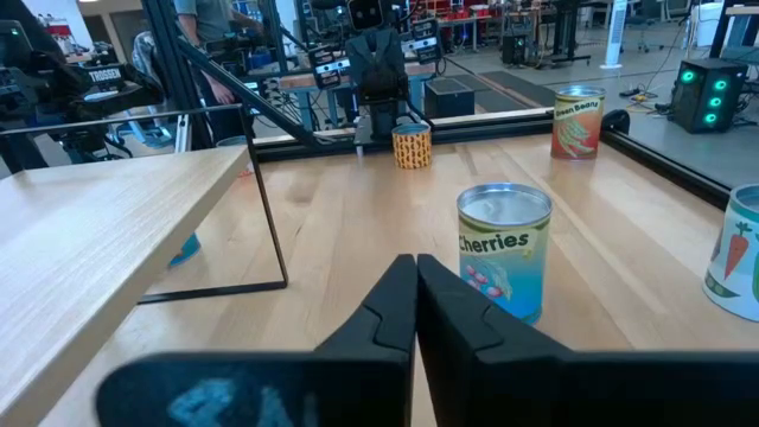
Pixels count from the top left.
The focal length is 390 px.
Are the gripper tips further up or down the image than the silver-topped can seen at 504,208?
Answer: down
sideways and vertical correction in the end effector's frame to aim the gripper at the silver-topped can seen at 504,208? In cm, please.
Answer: right 8.3, down 4.1
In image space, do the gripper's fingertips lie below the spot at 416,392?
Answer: no
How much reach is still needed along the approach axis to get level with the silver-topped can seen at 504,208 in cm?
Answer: 17.1
